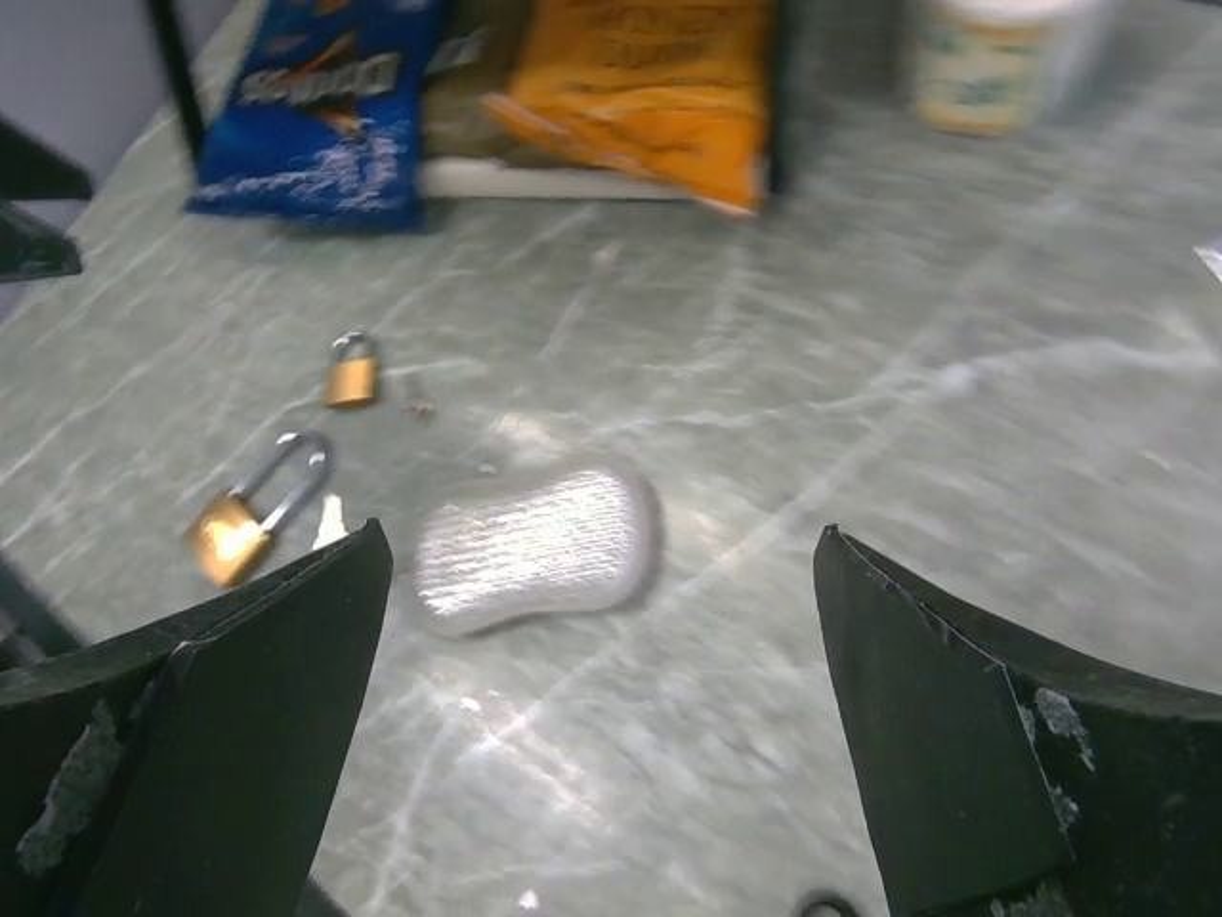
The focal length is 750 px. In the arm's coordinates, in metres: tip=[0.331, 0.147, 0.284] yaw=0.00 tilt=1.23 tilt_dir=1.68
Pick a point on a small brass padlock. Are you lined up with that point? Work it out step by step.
Small brass padlock: at (226, 535)
Where the gripper would land if lowered vertically: (769, 658)
Offset right in the picture ≈ -0.360 m
Offset up in the picture ≈ 0.084 m
Picture right, in the arm's axes = (cos(yaw), sin(yaw)) = (cos(0.00), sin(0.00)) = (1.000, 0.000)
Picture up, in the arm's axes = (-sin(yaw), cos(yaw)) = (0.000, 1.000)
Move = offset right × picture right + offset up × picture up = -0.360 × (1.000, 0.000) + 0.084 × (0.000, 1.000) = (-0.360, 0.084) m
New position = tip + move = (0.331, 0.147) + (-0.360, 0.084) = (-0.029, 0.231) m
Length of the move = √((-0.360)² + 0.084²) = 0.370 m
Lined up (within 0.02 m)? 0.370 ≥ 0.02, so no
